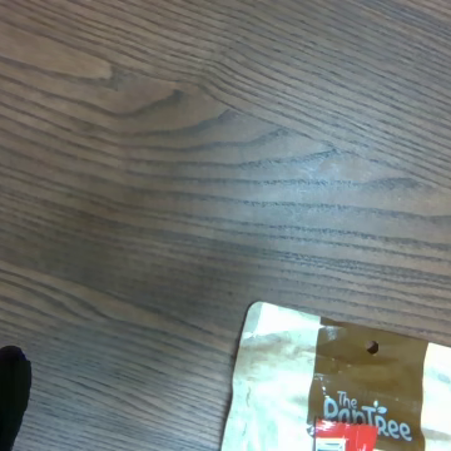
### What is the remaining forward travel for the fingers to reach the packet near [326, 370]?
approximately 11.2 cm

### left or right for the packet near [326, 370]
right

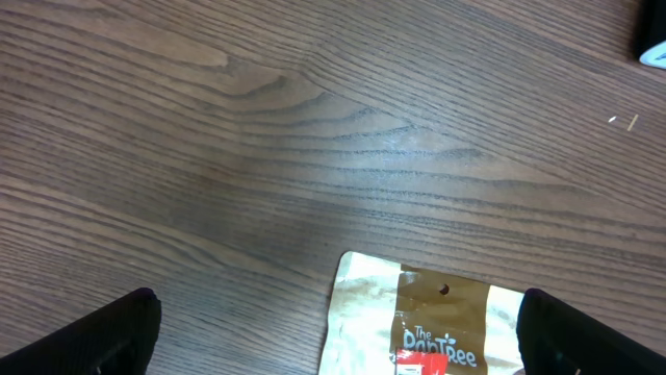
### What is the remaining forward travel for the fingers to reach the packet near [406, 307]?
approximately 11.2 cm

### left or right for the packet near [406, 307]
right

